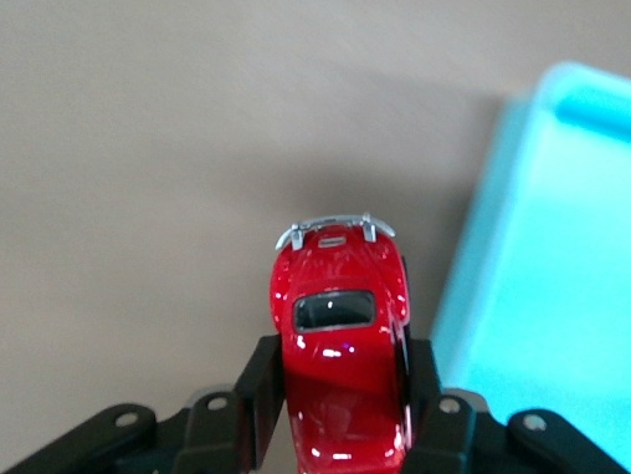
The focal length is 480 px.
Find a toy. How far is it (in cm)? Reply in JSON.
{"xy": [340, 311], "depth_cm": 14.3}
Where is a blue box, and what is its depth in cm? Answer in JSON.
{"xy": [608, 301], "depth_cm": 35.3}
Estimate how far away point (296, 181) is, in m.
0.34
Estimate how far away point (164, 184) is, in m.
0.33
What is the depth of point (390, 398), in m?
0.14
